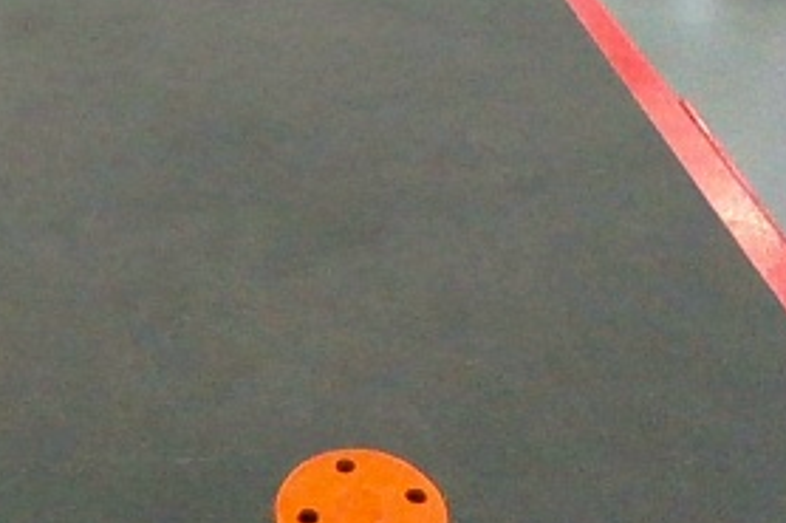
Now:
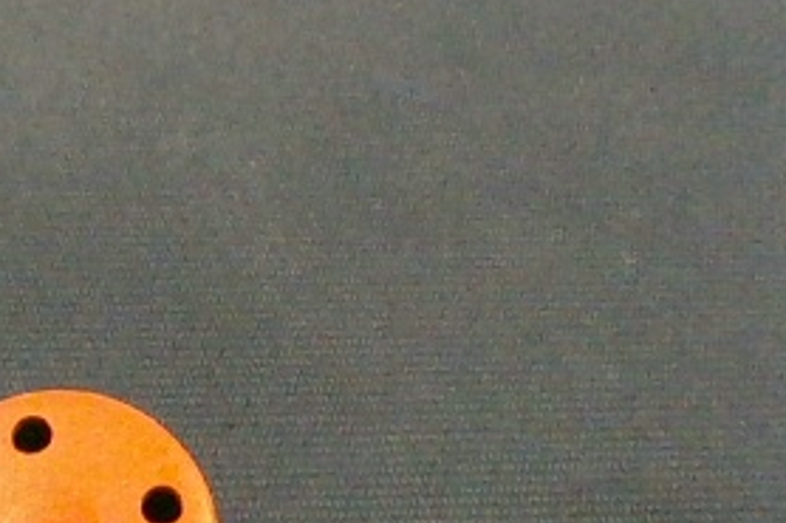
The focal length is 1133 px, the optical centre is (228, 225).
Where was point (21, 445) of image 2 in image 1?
[340, 469]
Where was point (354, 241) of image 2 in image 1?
[497, 471]
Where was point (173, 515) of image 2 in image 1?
[422, 500]
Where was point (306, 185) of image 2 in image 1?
[463, 439]
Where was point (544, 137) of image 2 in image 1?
[623, 417]
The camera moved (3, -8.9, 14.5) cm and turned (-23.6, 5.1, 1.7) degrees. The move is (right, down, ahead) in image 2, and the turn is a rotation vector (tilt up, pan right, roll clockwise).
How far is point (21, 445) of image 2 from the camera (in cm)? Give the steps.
In image 1: (340, 469)
Lens distortion: small
Corrected for the turn = (340, 469) rotated by (23.6, -5.1, -1.7) degrees = (237, -7)
Disparity in y = -7 − 445 = -452 px
Pixels from centre = -7 − 225 = -232 px
Depth = (focal length × move down − pixels from centre × move ahead) / disparity = (1133 × (-8.9) − (-232) × 14.5) / (-452) = (-10083.7 − (-3364)) / (-452) = -6719.7 / (-452) = 14.9 cm
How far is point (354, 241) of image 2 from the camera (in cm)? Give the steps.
In image 1: (497, 471)
Lens distortion: small
Corrected for the turn = (497, 471) rotated by (23.6, -5.1, -1.7) degrees = (391, -9)
Disparity in y = -9 − 241 = -250 px
Pixels from centre = -9 − 225 = -234 px
Depth = (focal length × move down − pixels from centre × move ahead) / disparity = (1133 × (-8.9) − (-234) × 14.5) / (-250) = (-10083.7 − (-3393)) / (-250) = -6690.7 / (-250) = 26.8 cm
